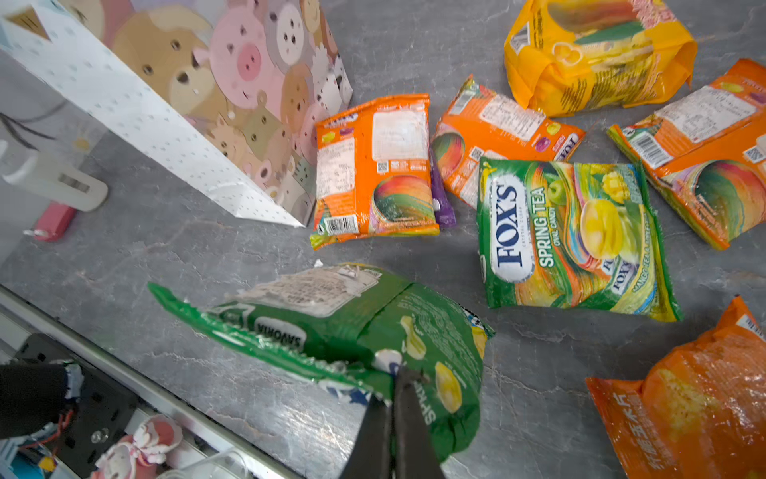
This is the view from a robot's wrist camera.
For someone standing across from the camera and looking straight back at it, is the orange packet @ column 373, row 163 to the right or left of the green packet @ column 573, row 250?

Right.

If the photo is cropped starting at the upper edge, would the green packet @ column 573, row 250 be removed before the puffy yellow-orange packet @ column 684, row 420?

Yes.

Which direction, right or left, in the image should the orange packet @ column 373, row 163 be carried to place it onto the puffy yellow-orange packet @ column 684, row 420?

Right.

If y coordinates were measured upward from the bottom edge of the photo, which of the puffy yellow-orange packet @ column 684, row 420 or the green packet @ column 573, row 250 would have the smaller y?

The puffy yellow-orange packet.

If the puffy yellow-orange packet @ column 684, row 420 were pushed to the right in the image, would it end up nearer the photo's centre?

No.

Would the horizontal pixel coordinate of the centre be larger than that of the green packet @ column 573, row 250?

No.

